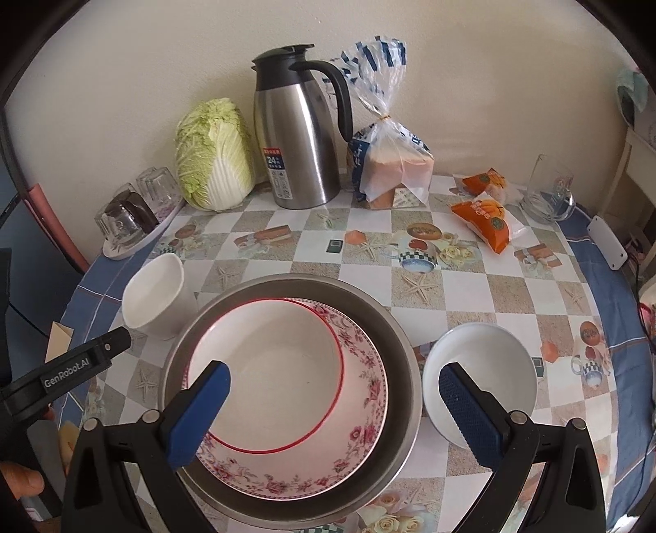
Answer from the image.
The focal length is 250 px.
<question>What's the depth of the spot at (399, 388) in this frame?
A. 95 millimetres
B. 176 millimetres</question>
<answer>B</answer>
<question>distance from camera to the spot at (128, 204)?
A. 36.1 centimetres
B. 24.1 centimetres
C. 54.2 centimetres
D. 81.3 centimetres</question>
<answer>A</answer>
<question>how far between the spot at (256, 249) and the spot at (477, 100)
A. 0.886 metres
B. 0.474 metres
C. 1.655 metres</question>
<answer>B</answer>
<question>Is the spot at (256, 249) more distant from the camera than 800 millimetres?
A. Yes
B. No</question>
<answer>B</answer>
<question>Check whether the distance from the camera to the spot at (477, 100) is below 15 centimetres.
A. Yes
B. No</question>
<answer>B</answer>
